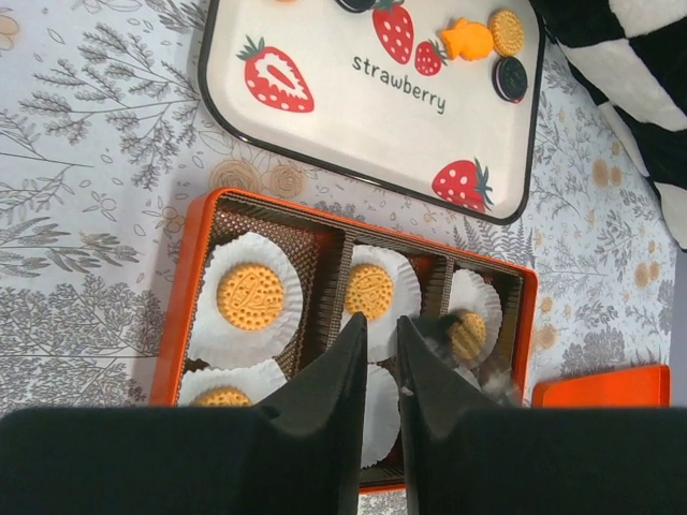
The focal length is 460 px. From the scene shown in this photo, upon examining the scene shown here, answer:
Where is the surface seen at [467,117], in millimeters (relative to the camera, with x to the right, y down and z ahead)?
(129, -145, 468)

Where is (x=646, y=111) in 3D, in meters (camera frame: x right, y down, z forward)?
(0.353, -0.171, 0.502)

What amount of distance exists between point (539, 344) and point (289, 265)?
336mm

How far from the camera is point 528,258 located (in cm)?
52.1

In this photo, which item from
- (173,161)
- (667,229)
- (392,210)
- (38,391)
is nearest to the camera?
(38,391)

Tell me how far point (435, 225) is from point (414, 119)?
10.4cm

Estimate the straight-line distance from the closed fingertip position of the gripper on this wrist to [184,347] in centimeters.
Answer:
17.9

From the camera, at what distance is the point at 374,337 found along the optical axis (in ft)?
1.31

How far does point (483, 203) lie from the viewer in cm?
47.6

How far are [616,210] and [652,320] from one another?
196 mm

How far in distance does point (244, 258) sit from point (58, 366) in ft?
0.43

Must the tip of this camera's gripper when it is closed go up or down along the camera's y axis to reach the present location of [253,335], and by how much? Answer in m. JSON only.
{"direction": "down", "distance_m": 0.037}

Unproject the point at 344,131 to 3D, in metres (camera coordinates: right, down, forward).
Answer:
(0.001, -0.107, 0.396)

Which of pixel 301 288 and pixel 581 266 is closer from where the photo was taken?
pixel 301 288

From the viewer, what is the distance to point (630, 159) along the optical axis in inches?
24.97

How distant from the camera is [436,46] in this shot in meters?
0.45

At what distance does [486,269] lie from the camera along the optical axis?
43.5 cm

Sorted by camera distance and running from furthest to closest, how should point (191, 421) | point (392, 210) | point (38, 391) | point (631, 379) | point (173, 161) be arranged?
point (631, 379)
point (392, 210)
point (173, 161)
point (38, 391)
point (191, 421)

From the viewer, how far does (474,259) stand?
16.25 inches

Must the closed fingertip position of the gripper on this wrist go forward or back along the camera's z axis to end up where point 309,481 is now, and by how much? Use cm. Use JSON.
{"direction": "back", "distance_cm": 9.6}

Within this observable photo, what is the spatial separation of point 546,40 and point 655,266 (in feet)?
1.29

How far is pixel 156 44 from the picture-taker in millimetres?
328

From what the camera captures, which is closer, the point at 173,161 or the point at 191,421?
the point at 191,421

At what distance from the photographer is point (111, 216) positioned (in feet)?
1.03

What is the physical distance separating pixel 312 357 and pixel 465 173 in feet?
0.81

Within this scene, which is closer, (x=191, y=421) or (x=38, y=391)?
(x=191, y=421)

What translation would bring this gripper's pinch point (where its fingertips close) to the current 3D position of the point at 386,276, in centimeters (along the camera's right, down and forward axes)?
(2.6, -0.4, 25.2)
